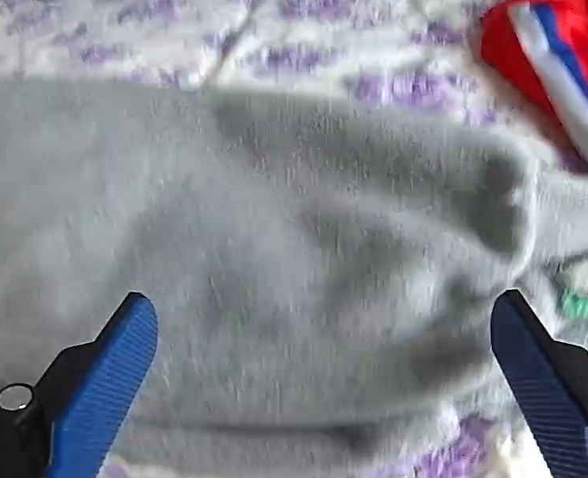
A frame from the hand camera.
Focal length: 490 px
How far from the camera would you say point <270, 380> is? Don't use digits. Answer: Fifteen centimetres.
Report the depth value at point <537, 16>. Don't use digits. Answer: Twenty-seven centimetres.
Estimate the distance that separates point <270, 380> and point <90, 221>. Don't use digits. Answer: Eleven centimetres.
Distance of point <434, 356> from the lens? Don't use digits. Answer: Thirteen centimetres.
